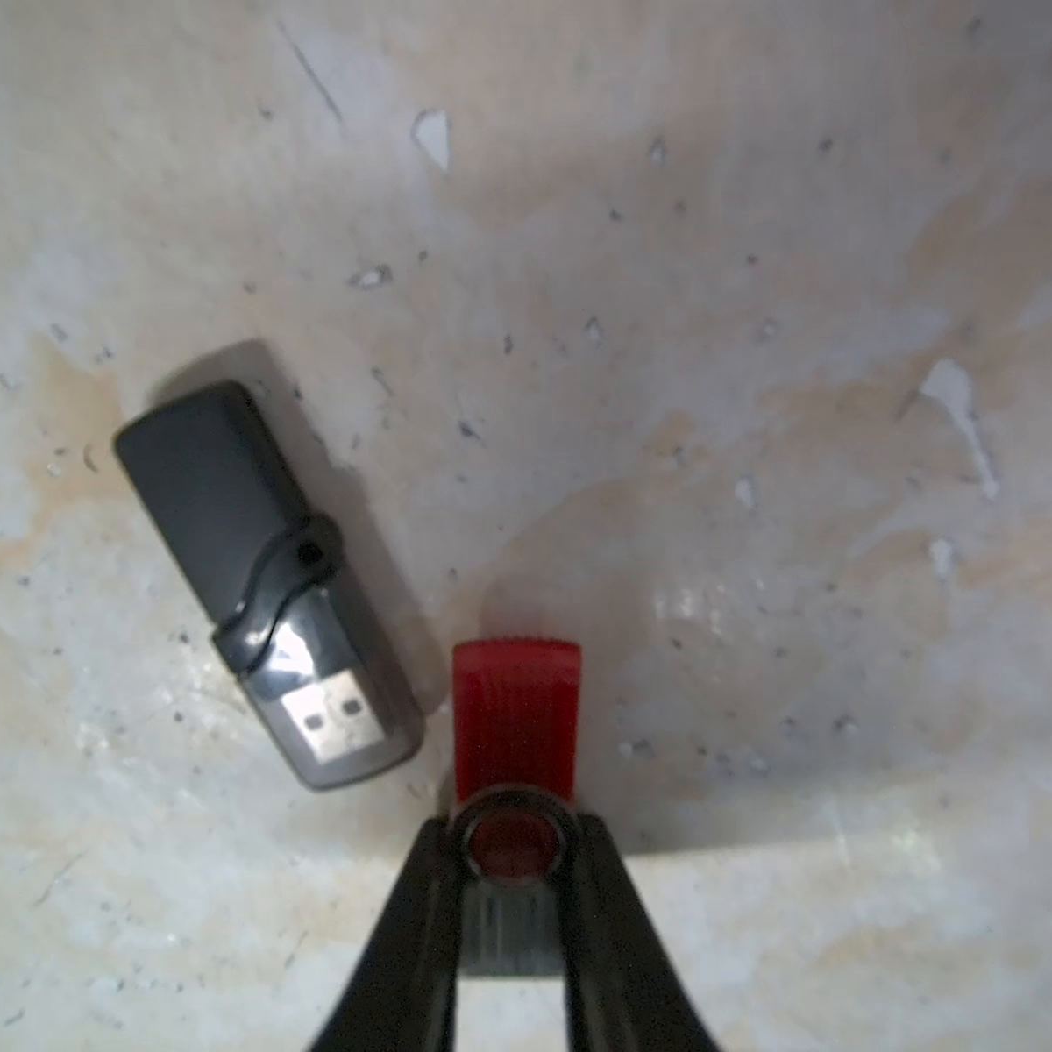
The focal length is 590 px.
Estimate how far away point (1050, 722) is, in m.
0.09
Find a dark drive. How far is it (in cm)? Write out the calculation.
Pixel: (254, 545)
Endpoints: (179, 399), (373, 773)
Size in pixels = √((373 - 179)² + (773 - 399)²) = 421 px
Real size ≈ 5.5 cm
Distance = focal length · real size / size in pixels = 590 · 5.5 / 421 = 7.7 cm
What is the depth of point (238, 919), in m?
0.10
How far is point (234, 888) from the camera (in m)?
0.10
